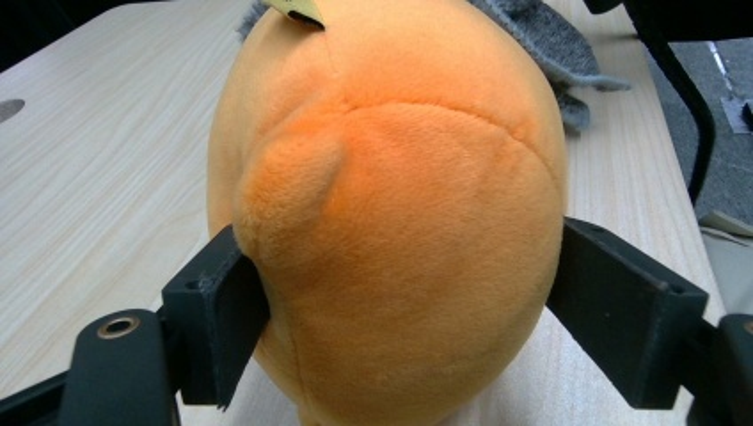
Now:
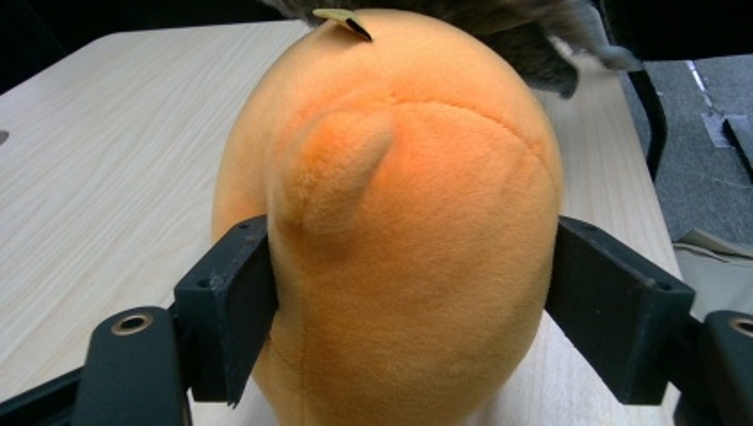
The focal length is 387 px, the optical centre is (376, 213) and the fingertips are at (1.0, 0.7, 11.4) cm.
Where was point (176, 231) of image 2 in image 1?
[191, 198]
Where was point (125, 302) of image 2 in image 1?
[130, 279]
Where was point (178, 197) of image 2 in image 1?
[193, 165]
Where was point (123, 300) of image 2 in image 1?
[129, 276]
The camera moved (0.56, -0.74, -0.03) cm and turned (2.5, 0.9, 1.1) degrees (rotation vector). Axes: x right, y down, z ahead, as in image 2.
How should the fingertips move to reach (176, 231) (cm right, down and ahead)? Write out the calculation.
Same point in image 1: (191, 198)
Lens distortion: small
Without the rotation = (191, 198) rotated by (-2.5, -0.9, -1.1) degrees = (183, 218)
Shift in y = 218 - 231 = -13 px
Pixels from centre = 218 - 213 = 5 px
Depth = (focal length * move down - pixels from centre * move ahead) / shift = (387 * (-0.74) - 5 * (-0.03)) / (-13) = (-286.38 - (-0.15)) / (-13) = -286.23 / (-13) = 22.0 cm
Right of the camera = (x - centre x) * depth / focal length = (176 - 376) * 22.0 / 387 = -11.4 cm
Down from the camera = (y - centre y) * depth / focal length = (231 - 213) * 22.0 / 387 = 1.0 cm
From the fingertips = (right, down, depth) - fingertips = (-11.4, 1.0, 22.0) - (1.0, 0.7, 11.4) = (-12.4, 0.3, 10.6) cm
Would the fingertips close on that exact spot? no
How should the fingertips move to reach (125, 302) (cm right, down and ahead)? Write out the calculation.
Same point in image 1: (130, 279)
Lens distortion: small
Without the rotation = (130, 279) rotated by (-2.5, -0.9, -1.1) degrees = (121, 302)
Shift in x = 121 - 125 = -4 px, too small to triangulate
Depth by eye ≈ 19.4 cm
Right of the camera = (x - centre x) * depth / focal length = (125 - 376) * 19.4 / 387 = -12.6 cm
Down from the camera = (y - centre y) * depth / focal length = (302 - 213) * 19.4 / 387 = 4.5 cm
From the fingertips = (right, down, depth) - fingertips = (-12.6, 4.5, 19.4) - (1.0, 0.7, 11.4) = (-13.6, 3.8, 8.0) cm
Would the fingertips close on that exact spot? no
